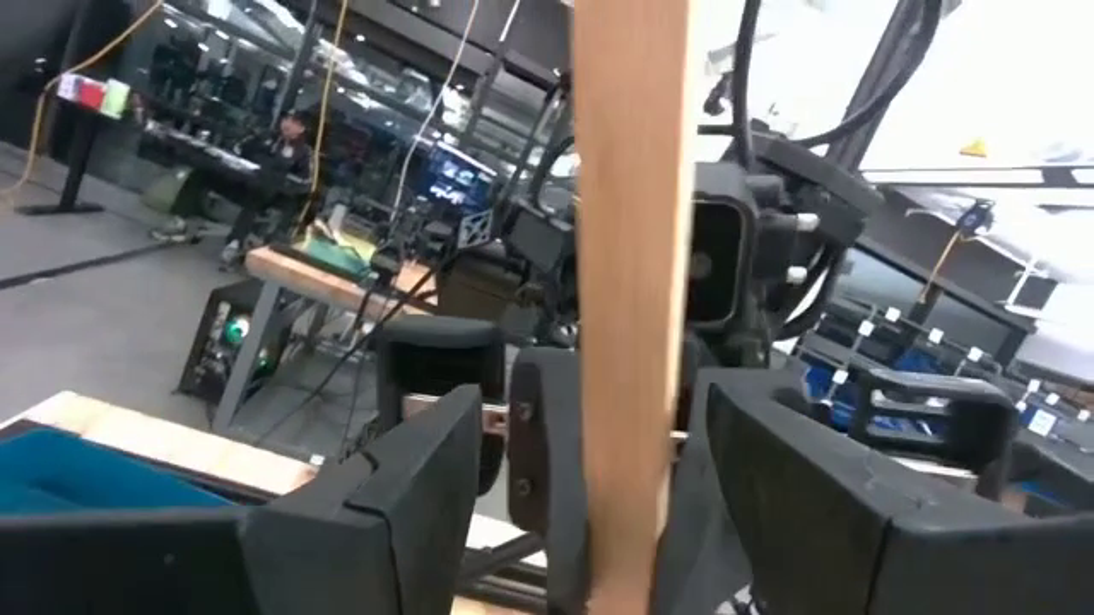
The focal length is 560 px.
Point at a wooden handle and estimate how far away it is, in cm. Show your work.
Location: (633, 429)
Edge pixels: (580, 307), (684, 307)
Size in the image = 684 - 580 = 104 px
Real size ≈ 1.8 cm
Depth = focal length · real size / size in the image = 560 · 1.8 / 104 = 9.7 cm
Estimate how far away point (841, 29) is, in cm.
288.4
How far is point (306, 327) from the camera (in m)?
2.891
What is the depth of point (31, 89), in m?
3.537
